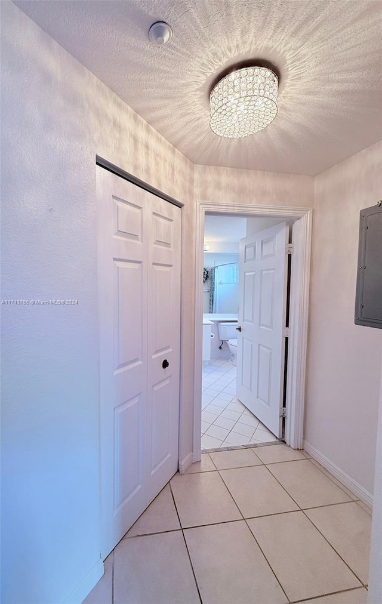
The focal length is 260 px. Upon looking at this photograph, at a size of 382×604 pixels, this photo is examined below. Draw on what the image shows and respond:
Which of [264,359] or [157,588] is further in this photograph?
[264,359]

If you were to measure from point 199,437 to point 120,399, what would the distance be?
1020 millimetres

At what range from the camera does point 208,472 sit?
198cm

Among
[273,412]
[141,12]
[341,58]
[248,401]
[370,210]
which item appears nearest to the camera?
[141,12]

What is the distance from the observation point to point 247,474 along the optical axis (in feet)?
6.43

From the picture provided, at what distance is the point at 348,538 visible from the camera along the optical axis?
4.80ft

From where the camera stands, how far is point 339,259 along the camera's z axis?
1.92 meters

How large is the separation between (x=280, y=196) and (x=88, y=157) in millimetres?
1582

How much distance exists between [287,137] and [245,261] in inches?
60.7

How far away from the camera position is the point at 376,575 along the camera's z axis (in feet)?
2.99

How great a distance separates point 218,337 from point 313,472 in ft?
10.9

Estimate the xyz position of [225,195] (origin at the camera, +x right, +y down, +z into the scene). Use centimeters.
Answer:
(27, -84, 202)

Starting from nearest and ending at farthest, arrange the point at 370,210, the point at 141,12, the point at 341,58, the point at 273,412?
the point at 141,12, the point at 341,58, the point at 370,210, the point at 273,412

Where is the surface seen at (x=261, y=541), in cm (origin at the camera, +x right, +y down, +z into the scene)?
(39, 134, 143)

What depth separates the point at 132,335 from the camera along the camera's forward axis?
144 centimetres

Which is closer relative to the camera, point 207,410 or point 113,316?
point 113,316

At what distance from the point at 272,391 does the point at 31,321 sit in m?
2.22

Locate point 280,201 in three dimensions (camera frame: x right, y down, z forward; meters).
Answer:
(0.75, -0.84, 2.12)

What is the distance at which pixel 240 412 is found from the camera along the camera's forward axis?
2945 mm

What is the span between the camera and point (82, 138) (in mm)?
1070

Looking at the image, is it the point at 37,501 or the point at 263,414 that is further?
the point at 263,414

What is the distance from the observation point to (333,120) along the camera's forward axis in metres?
1.43

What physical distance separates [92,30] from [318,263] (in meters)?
1.98
